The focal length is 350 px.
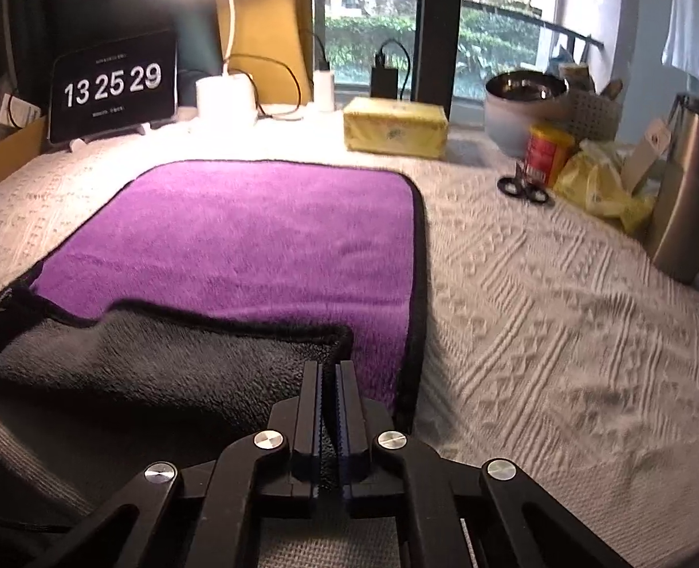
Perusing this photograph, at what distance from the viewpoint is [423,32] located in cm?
50.4

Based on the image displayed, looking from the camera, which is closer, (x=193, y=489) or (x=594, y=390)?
(x=193, y=489)

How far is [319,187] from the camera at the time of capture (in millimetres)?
311

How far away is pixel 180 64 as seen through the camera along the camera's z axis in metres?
0.47

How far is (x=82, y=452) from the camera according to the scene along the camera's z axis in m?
0.11

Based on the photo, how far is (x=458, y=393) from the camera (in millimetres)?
161

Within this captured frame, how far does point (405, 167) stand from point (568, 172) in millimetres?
186

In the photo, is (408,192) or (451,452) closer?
(451,452)

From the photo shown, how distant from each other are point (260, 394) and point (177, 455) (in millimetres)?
47

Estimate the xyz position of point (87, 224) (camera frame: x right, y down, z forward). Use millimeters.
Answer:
(-242, -54, 259)

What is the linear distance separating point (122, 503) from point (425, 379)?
0.471 feet

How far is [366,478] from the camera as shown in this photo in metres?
0.07

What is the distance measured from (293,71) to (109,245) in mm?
395

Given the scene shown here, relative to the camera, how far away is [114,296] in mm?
194

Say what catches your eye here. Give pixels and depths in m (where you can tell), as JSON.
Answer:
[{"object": "steel bowl", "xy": [526, 104], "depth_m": 0.349}, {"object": "metal flask", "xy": [695, 196]}]

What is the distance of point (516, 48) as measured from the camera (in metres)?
1.74

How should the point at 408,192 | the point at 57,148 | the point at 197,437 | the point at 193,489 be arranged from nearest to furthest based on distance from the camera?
the point at 193,489 → the point at 197,437 → the point at 408,192 → the point at 57,148

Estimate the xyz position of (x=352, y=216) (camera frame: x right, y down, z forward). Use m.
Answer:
(0.003, -0.053, 0.276)
